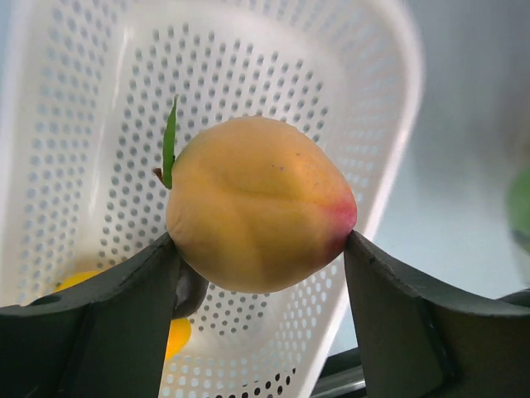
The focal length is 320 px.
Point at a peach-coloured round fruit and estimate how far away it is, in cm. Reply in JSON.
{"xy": [257, 203], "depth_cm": 11.5}
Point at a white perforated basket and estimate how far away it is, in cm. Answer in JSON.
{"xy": [348, 99], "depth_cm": 26.6}
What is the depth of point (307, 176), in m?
0.117
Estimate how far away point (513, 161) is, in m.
0.298
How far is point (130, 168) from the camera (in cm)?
28.5
